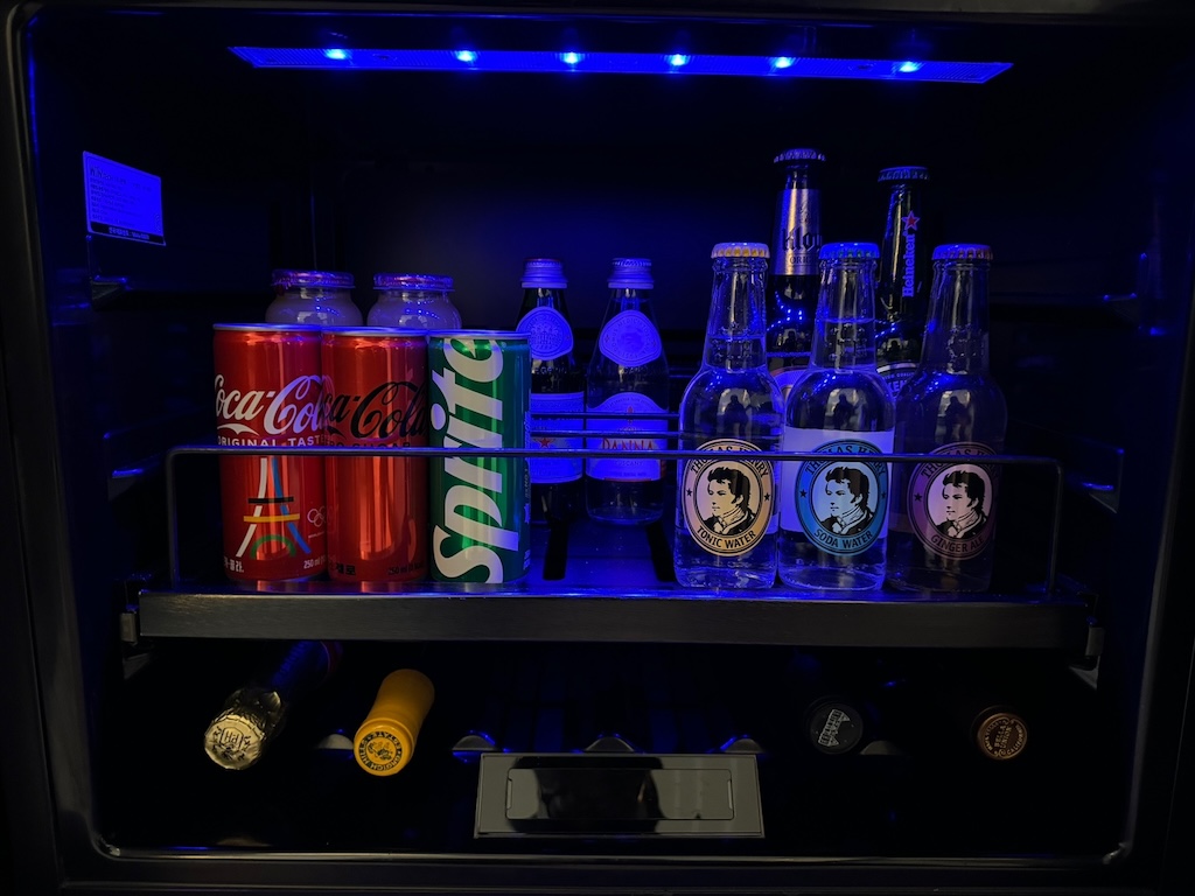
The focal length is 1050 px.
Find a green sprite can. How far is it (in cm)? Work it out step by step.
Location: (481, 483)
Opposite edges: (479, 330), (481, 581)
Apparent span = √((481 − 479)² + (581 − 330)²) = 251 px
Physical span ≈ 12.8 cm
Distance = focal length × physical span ÷ apparent span = 1050 × 12.8 ÷ 251 = 53.5 cm
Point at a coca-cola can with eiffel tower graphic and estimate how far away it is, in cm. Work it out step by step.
Location: (272, 419)
Opposite edges: (265, 324), (278, 580)
Apparent span = √((278 − 265)² + (580 − 324)²) = 256 px
Physical span ≈ 13.1 cm
Distance = focal length × physical span ÷ apparent span = 1050 × 13.1 ÷ 256 = 53.7 cm
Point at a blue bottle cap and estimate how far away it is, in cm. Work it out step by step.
Location: (413, 282)
Opposite edges: (375, 280), (452, 285)
Apparent span = √((452 − 375)² + (285 − 280)²) = 77 px
Physical span ≈ 4.5 cm
Distance = focal length × physical span ÷ apparent span = 1050 × 4.5 ÷ 77 = 61.4 cm
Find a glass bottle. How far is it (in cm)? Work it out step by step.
Location: (950, 428)
Opposite edges: (938, 590), (964, 244)
Apparent span = √((964 − 938)² + (590 − 244)²) = 347 px
Physical span ≈ 19.3 cm
Distance = focal length × physical span ÷ apparent span = 1050 × 19.3 ÷ 347 = 58.4 cm
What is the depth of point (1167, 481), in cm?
49.1
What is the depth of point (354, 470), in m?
0.53
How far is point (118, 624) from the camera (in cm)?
52.5
